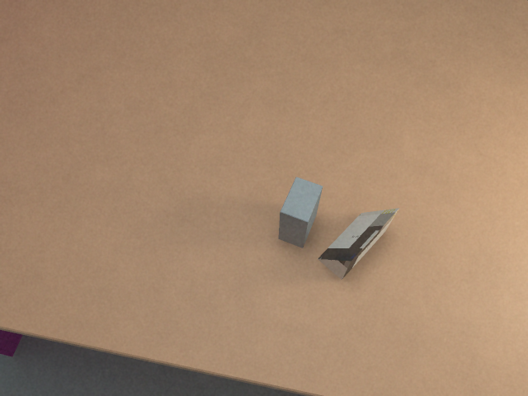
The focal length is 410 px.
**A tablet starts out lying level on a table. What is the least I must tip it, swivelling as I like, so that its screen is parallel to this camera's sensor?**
~29 deg

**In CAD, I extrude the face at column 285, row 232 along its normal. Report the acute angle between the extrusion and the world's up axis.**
~90 deg

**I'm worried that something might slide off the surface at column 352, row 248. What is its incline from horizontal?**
~59 deg

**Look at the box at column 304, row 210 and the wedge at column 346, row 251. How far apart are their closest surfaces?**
~25 millimeters

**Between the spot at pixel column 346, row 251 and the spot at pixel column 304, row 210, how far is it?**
~79 millimeters

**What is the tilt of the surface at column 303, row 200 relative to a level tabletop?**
~0 deg

